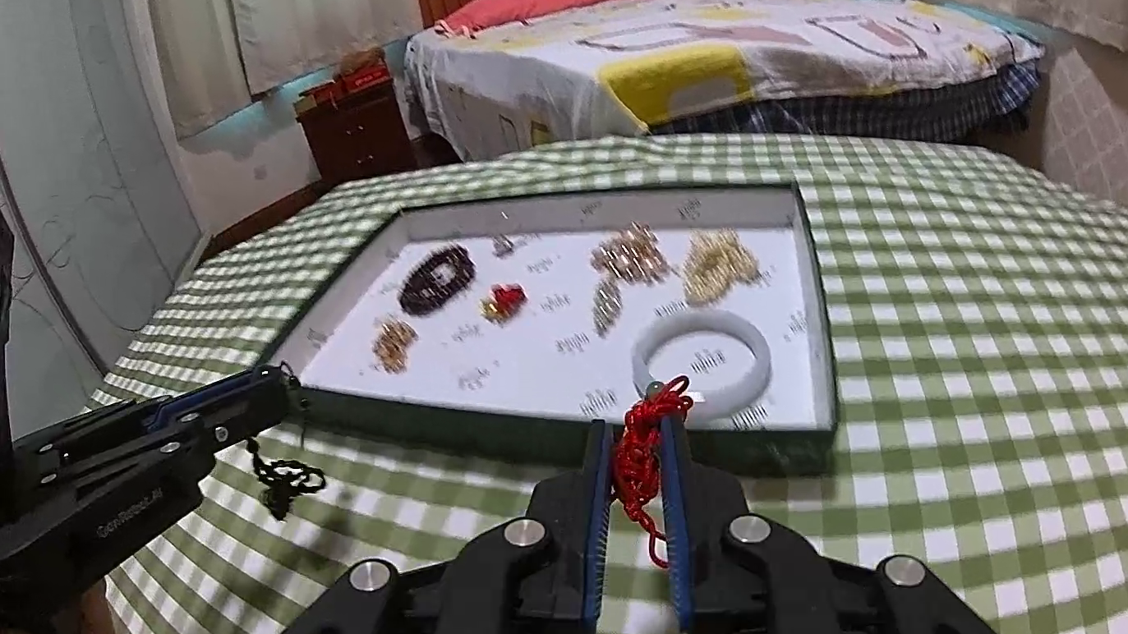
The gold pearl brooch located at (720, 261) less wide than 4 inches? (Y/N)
Y.
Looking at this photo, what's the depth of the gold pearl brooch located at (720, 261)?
Approximately 11.7 inches.
